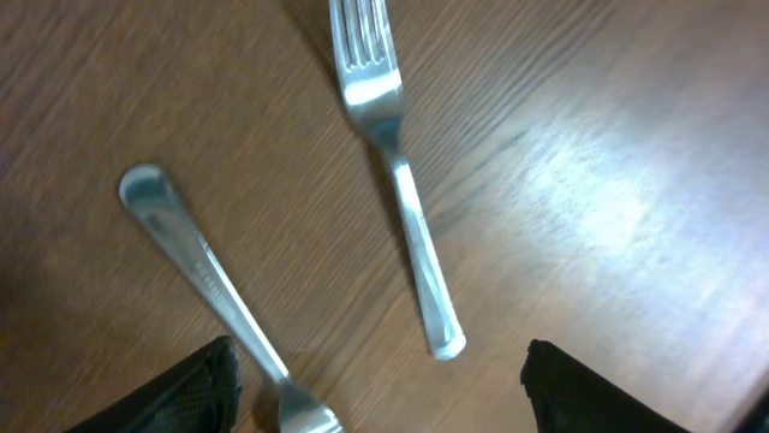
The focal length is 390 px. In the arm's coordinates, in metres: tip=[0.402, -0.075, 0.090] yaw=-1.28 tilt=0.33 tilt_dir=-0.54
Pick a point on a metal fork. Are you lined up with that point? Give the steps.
Metal fork: pixel (364, 48)
Spot straight below the gripper: (332, 246)
Gap right in the picture ~ 0.014 m
Gap up in the picture ~ 0.089 m
Picture right, in the arm's axes = (cos(yaw), sin(yaw)) = (cos(-1.28), sin(-1.28)) = (0.287, -0.958)
Picture up, in the arm's axes = (-sin(yaw), cos(yaw)) = (0.958, 0.287)
Move = gap right * picture right + gap up * picture up = 0.014 * (0.287, -0.958) + 0.089 * (0.958, 0.287) = (0.089, 0.012) m
New position = tip + move = (0.402, -0.075) + (0.089, 0.012) = (0.491, -0.063) m
Distance to move = sqrt(0.089**2 + 0.012**2) = 0.090 m
Lined up (within 0.02 m)? 0.090 >= 0.02, so no
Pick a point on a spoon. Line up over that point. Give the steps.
Spoon: pixel (150, 199)
Spot straight below the gripper: (332, 246)
Gap right in the picture ~ -0.077 m
Gap up in the picture ~ 0.026 m
Picture right, in the arm's axes = (cos(yaw), sin(yaw)) = (cos(-1.28), sin(-1.28)) = (0.287, -0.958)
Picture up, in the arm's axes = (-sin(yaw), cos(yaw)) = (0.958, 0.287)
Move = gap right * picture right + gap up * picture up = -0.077 * (0.287, -0.958) + 0.026 * (0.958, 0.287) = (0.003, 0.081) m
New position = tip + move = (0.402, -0.075) + (0.003, 0.081) = (0.405, 0.006) m
Distance to move = sqrt(0.003**2 + 0.081**2) = 0.081 m
Lined up to begin with (within 0.02 m)? 0.081 >= 0.02, so no
